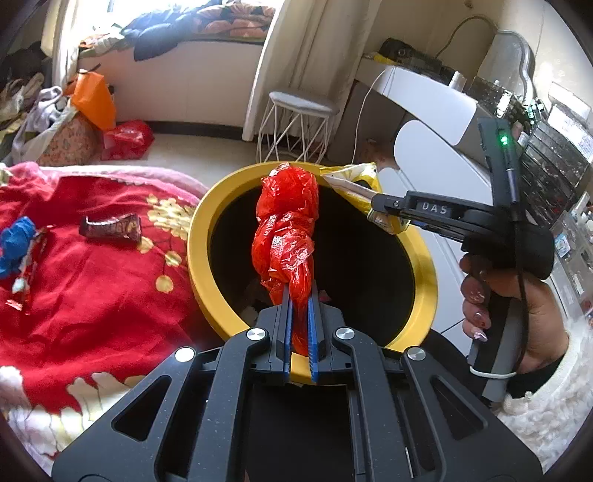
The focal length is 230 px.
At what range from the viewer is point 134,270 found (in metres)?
0.159

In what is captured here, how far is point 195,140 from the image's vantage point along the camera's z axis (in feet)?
4.123

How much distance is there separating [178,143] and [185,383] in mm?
1477

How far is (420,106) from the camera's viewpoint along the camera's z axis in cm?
54.5

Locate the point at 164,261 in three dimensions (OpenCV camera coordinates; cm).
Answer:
(-11.8, 2.2, 18.0)

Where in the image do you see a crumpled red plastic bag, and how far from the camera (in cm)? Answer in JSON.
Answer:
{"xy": [287, 226], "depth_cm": 13.7}

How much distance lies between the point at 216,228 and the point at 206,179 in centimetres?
93.8

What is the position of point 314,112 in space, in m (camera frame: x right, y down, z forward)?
(0.078, -0.532, 0.876)

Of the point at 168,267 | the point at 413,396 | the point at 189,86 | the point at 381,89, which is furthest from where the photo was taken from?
the point at 189,86

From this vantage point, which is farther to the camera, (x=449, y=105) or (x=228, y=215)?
(x=449, y=105)

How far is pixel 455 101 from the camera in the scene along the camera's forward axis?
40.2 cm

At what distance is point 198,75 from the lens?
39.00 inches

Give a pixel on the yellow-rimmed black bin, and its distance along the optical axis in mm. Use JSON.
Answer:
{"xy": [423, 260], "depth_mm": 247}

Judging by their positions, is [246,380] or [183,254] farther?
[183,254]

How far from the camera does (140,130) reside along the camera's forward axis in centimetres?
103.9

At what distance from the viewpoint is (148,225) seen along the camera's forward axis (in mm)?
194

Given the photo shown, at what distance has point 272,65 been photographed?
86.2cm

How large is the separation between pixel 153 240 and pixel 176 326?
0.086 metres

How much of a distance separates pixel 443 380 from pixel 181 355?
0.286ft
